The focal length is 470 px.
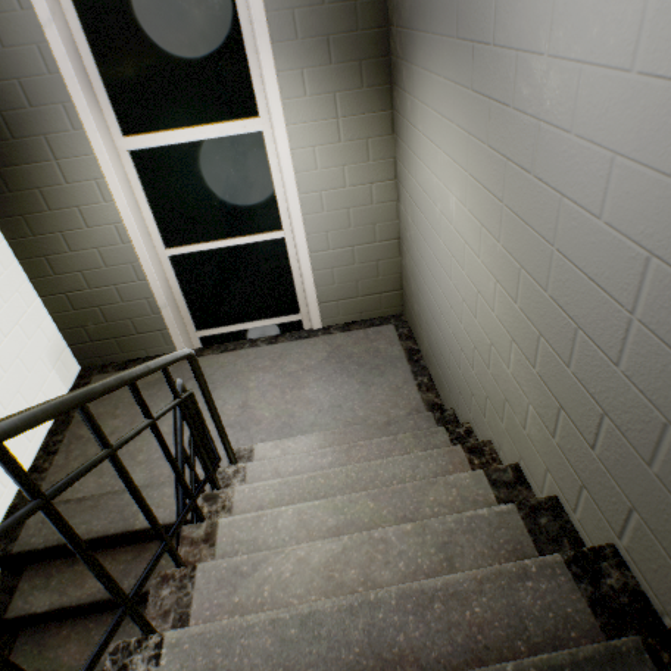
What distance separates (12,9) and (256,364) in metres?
2.76

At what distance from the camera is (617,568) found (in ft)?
4.32

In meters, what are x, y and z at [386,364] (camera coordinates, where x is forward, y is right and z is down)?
(3.84, 0.42, 0.24)

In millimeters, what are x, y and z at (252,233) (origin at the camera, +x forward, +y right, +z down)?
(4020, -695, -859)

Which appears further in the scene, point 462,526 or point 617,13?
point 462,526

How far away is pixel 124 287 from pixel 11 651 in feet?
8.29

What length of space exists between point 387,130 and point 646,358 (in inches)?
113

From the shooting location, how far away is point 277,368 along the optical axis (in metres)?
3.98

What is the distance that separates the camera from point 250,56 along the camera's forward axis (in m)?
3.28

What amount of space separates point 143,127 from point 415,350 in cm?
267

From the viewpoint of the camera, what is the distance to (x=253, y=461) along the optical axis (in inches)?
108

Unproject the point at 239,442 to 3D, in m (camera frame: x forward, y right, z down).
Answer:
(3.36, -0.68, 0.76)

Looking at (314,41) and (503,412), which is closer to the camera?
(503,412)

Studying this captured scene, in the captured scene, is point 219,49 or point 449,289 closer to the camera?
point 449,289

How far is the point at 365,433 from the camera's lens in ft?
9.94

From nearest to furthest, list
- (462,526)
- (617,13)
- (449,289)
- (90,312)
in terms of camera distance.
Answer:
(617,13)
(462,526)
(449,289)
(90,312)

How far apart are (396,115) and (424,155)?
75 centimetres

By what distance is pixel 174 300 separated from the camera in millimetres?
4224

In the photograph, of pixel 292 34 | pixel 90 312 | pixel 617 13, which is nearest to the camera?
pixel 617 13

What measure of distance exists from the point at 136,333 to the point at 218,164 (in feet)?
5.43

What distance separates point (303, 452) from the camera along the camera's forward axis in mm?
2744

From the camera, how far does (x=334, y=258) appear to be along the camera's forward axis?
4.02 m

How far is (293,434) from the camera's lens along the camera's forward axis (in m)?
3.34
